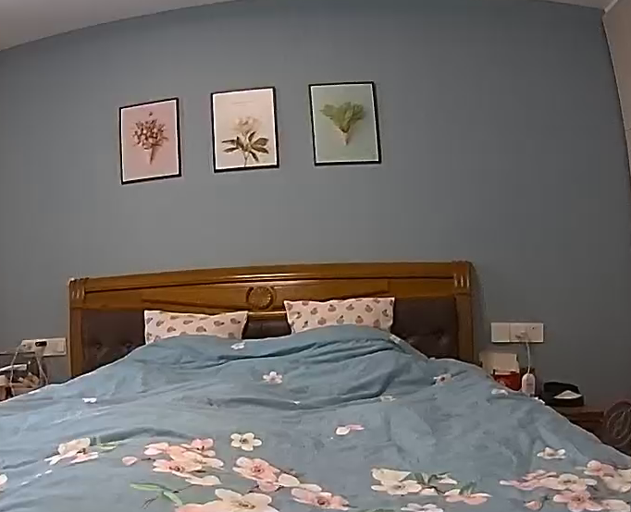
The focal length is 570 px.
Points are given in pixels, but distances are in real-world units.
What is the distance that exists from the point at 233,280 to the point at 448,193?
102.6cm

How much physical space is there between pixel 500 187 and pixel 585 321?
72.0 centimetres

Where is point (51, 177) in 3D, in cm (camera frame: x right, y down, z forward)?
(-127.9, -44.1, 260.2)

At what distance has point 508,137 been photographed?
2.515 meters

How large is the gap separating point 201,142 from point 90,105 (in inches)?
24.72

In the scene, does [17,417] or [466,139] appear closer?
[17,417]

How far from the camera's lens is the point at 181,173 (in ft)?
8.423

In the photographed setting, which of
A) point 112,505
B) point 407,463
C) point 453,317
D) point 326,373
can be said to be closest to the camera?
point 112,505

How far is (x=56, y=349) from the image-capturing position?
2521 mm

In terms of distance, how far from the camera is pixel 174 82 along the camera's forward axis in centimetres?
261.1

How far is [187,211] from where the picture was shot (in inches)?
100.39

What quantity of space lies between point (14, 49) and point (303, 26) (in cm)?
154.6

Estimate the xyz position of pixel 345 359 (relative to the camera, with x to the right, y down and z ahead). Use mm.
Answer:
(107, 362, 1972)

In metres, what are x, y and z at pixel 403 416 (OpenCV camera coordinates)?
(0.217, 0.378, 1.321)

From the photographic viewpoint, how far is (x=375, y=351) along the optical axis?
79.80 inches

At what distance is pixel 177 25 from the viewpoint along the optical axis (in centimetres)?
263.9

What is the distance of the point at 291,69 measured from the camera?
8.489ft

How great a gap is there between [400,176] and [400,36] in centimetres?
70.9

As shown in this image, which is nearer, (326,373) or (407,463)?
(407,463)

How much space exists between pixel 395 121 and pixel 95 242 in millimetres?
1492

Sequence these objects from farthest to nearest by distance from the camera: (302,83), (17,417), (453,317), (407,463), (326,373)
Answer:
(302,83)
(453,317)
(326,373)
(17,417)
(407,463)

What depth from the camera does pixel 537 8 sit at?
256.8cm

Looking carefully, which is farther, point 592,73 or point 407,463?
point 592,73
